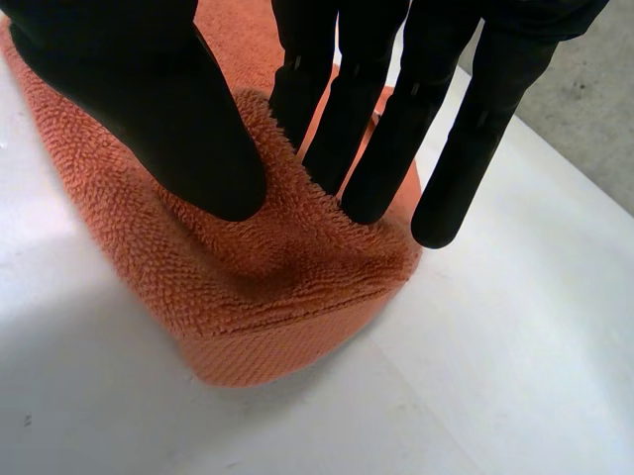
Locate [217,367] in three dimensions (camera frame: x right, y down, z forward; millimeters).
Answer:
(-27, 37, 109)

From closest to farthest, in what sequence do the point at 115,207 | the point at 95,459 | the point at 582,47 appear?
the point at 95,459, the point at 115,207, the point at 582,47

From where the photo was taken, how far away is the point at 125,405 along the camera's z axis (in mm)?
94

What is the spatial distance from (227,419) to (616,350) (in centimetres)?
24.8

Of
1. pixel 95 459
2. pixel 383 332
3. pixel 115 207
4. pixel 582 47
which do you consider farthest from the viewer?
pixel 582 47

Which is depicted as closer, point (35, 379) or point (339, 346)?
point (35, 379)

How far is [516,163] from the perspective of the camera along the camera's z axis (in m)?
0.402

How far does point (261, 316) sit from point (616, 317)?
0.907ft

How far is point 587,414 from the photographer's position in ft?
0.604

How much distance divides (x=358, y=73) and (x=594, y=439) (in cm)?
18.9

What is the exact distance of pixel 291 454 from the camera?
10.7 centimetres

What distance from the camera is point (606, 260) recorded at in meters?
0.335

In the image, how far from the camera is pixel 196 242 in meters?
0.128

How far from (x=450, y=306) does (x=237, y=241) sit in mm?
109

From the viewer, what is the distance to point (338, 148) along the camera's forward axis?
13.5 cm

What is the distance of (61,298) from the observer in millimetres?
102

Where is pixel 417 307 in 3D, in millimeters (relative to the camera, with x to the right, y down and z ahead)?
(46, 32, 173)

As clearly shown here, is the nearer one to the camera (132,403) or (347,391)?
(132,403)

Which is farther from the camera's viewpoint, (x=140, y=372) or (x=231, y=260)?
(x=231, y=260)

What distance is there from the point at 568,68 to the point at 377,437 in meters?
0.589

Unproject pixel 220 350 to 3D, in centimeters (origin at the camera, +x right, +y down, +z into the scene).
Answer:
(-2.6, 3.2, 10.8)

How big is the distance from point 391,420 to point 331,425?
24 millimetres

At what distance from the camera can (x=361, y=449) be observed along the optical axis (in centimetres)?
11.8
